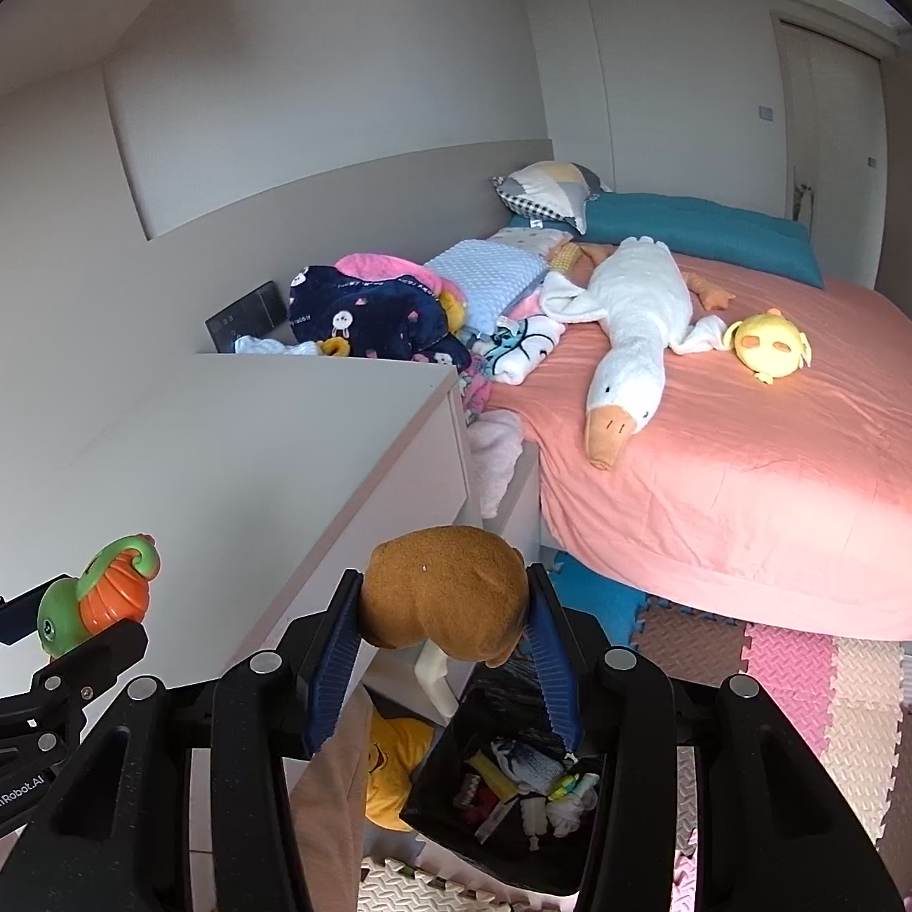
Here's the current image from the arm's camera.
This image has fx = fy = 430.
I'm curious how wide the brown plush toy at pixel (453, 587) is. Give it in mm. Just the number.
40
farther from camera: the white goose plush at pixel (637, 296) or the brown plush toy at pixel (453, 587)?
white goose plush
Does the green-and-orange plastic toy at pixel (91, 612) or the small yellow chick plush at pixel (773, 346) sit farther from the camera?
small yellow chick plush
